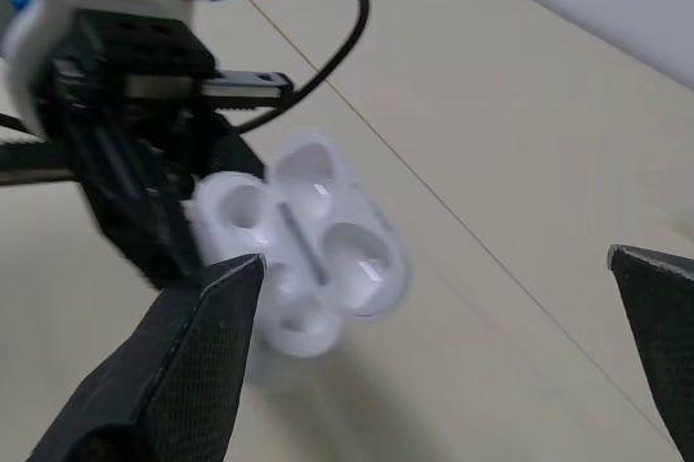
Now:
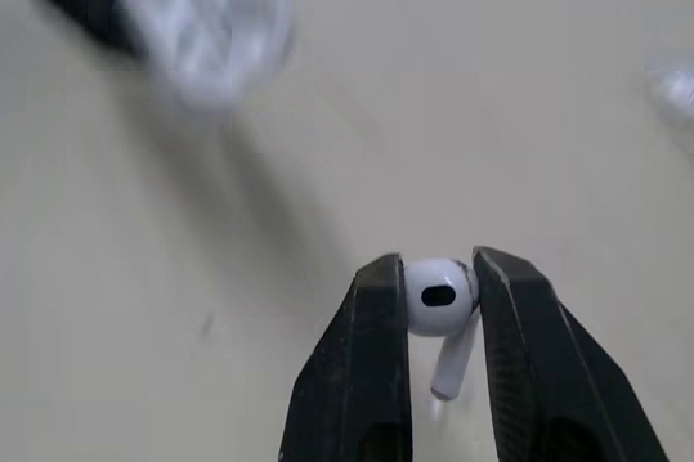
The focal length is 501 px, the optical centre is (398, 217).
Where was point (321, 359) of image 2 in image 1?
on the gripper
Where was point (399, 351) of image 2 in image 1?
on the gripper
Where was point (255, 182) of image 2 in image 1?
[310, 449]
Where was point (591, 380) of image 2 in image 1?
on the gripper
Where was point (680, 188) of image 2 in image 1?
out of view
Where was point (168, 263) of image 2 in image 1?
out of view
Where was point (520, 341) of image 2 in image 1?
on the gripper
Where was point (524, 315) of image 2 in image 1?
on the gripper
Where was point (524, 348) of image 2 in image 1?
on the gripper
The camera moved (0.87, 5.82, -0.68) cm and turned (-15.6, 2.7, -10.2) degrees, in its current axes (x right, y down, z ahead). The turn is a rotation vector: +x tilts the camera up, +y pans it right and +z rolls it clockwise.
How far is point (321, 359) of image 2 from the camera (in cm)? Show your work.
Same point in image 1: it moves with the camera, so can't triangulate
Estimated depth ~ 6.9 cm
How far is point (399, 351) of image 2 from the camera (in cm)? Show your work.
Same point in image 1: it moves with the camera, so can't triangulate
Estimated depth ~ 6.7 cm
